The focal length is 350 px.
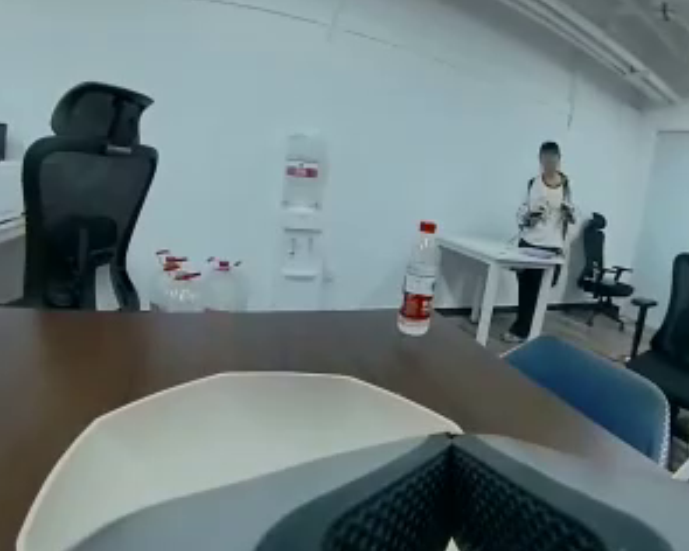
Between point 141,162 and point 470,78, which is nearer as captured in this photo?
point 141,162

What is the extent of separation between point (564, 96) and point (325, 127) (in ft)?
8.819

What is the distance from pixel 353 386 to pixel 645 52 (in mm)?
5206

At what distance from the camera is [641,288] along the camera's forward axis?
377.9 centimetres

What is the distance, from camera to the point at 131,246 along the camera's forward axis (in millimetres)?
2327

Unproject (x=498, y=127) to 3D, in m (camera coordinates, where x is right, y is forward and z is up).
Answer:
(1.388, 2.942, 1.420)

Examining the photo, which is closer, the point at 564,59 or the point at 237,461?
the point at 237,461

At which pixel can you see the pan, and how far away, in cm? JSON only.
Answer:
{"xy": [188, 437], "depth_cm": 30.0}

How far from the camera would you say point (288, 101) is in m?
2.440

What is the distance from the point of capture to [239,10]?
222.1cm

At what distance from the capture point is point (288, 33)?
2.339 m

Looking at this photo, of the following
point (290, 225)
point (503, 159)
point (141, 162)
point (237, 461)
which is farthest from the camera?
point (503, 159)

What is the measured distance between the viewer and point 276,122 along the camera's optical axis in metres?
2.446

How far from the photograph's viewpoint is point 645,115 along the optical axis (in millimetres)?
3596

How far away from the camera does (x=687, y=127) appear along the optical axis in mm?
2999

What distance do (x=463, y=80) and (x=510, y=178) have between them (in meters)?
1.032

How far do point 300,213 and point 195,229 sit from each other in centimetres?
71.6

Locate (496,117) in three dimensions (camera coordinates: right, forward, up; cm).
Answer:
(135.4, 291.4, 150.0)
